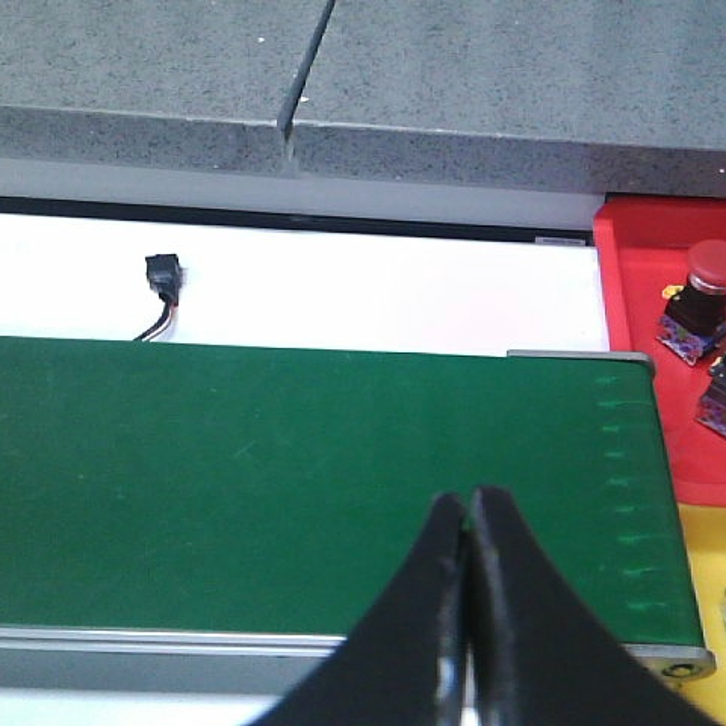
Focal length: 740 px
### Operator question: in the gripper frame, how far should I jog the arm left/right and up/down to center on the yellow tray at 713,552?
right 12.5 cm, down 16.8 cm

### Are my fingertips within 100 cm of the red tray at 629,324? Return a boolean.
true

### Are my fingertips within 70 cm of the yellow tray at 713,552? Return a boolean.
true

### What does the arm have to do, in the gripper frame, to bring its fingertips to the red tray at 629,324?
right 10.5 cm, down 9.2 cm, forward 37.9 cm

